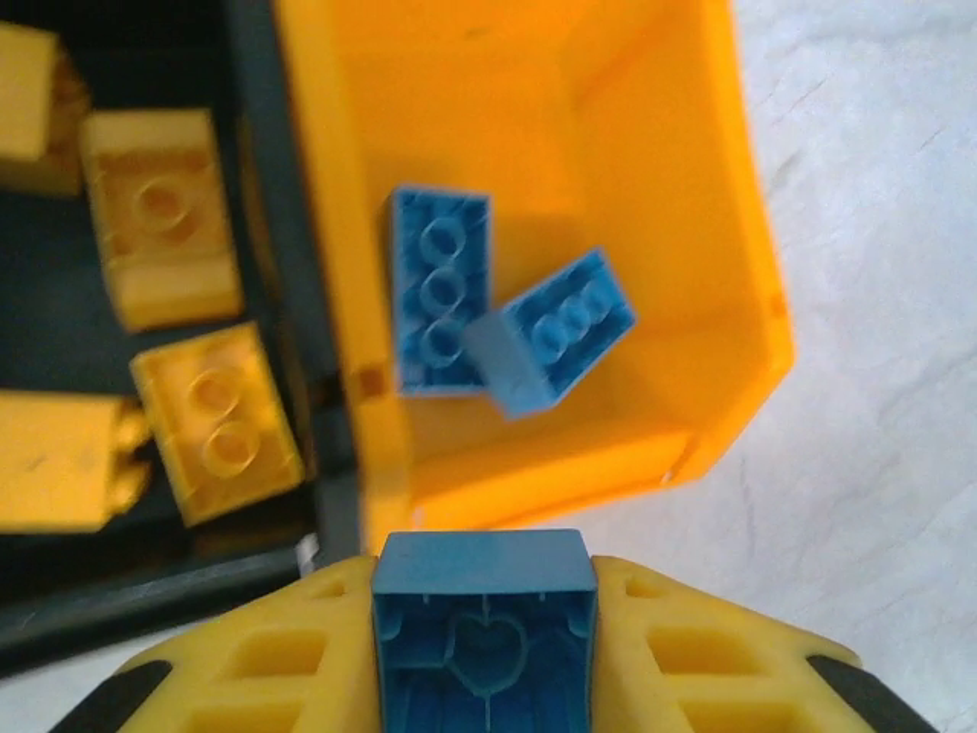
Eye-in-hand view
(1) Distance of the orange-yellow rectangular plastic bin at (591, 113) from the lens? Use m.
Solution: Approximately 0.216 m
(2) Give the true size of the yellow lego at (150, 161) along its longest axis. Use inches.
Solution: Approximately 2.3 in
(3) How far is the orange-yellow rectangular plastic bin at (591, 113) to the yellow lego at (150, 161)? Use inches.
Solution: Approximately 5.7 in
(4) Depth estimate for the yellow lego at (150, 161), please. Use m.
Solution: Approximately 0.164 m
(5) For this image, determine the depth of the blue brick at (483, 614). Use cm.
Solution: Approximately 7.4 cm
